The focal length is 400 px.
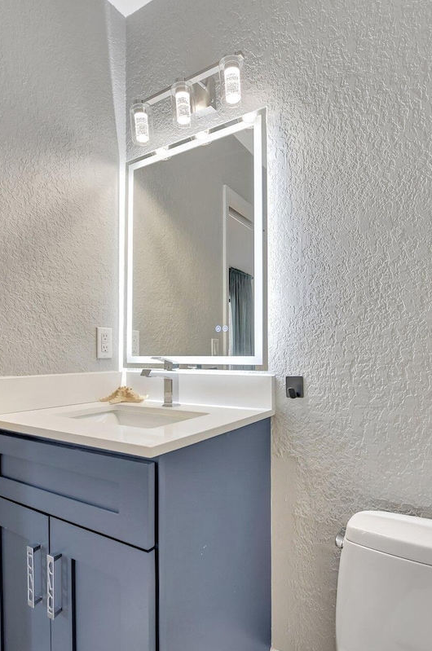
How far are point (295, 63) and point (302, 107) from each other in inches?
6.2

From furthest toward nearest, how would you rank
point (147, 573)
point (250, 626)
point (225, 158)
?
point (225, 158)
point (250, 626)
point (147, 573)

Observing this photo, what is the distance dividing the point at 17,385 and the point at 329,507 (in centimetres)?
102

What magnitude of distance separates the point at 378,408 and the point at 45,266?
1147mm

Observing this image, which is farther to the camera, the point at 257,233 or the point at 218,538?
the point at 257,233

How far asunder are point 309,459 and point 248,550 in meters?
0.31

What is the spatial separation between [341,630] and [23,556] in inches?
32.7

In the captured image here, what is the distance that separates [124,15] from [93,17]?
0.21m

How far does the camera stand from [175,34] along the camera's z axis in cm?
160

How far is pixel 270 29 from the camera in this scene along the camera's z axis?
1.36 meters

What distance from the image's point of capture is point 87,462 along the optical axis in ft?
3.05

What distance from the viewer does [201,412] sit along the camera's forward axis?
49.2 inches

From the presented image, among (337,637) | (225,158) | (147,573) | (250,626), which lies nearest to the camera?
(147,573)

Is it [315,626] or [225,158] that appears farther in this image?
[225,158]

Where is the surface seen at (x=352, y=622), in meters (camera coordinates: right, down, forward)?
(0.32, 0.70, 0.95)

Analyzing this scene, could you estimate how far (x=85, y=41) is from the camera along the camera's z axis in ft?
5.14

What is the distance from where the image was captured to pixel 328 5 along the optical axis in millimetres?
1240

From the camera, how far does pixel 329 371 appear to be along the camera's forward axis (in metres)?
1.18

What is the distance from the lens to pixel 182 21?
1.58 metres

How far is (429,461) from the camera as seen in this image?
1036 mm

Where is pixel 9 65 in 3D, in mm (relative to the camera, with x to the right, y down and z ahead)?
(-663, -834, 1285)

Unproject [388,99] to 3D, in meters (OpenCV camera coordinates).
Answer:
(0.48, -0.63, 1.12)

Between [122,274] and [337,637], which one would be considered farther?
[122,274]
